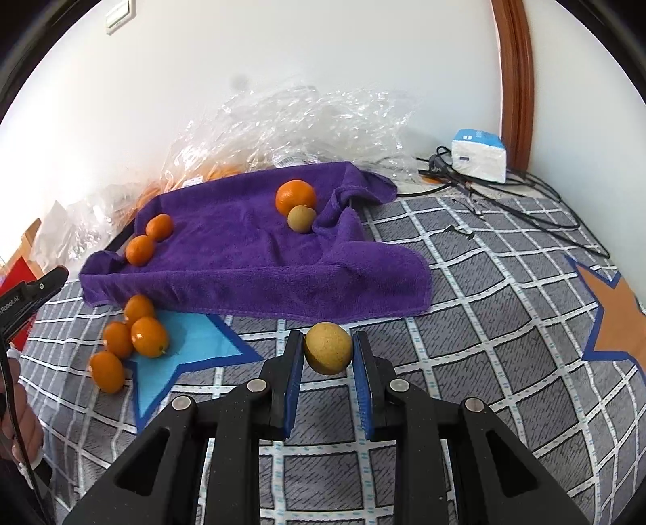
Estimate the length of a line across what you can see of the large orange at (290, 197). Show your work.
Real size ≈ 4.1 cm
Edges: (275, 202), (314, 191)
Apparent size = √((314 - 275)² + (202 - 191)²) = 41 px
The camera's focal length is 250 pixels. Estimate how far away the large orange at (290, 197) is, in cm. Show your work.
Depth = focal length · real size / apparent size = 250 · 4.1 / 41 = 25.0 cm
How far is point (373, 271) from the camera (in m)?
0.148
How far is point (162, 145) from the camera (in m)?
0.394
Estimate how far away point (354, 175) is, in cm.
26.1
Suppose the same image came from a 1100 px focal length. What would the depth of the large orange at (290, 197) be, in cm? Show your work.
Depth = focal length · real size / apparent size = 1100 · 4.1 / 41 = 110.0 cm
